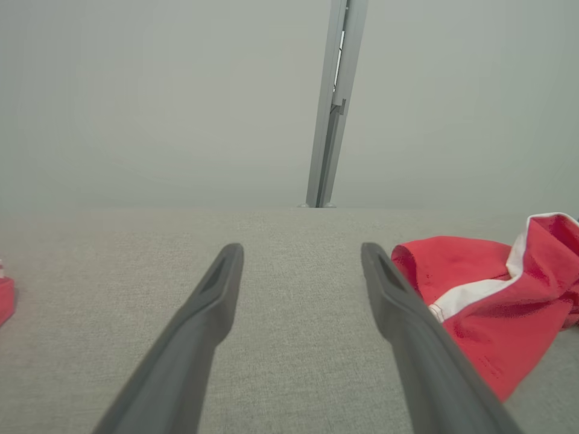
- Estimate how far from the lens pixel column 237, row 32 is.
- approx. 22.2 in
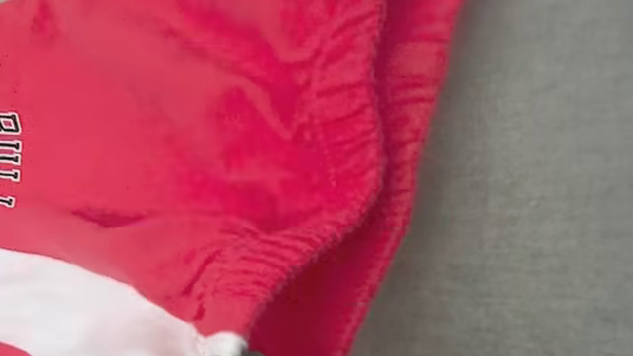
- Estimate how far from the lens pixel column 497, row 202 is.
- approx. 5.0 in
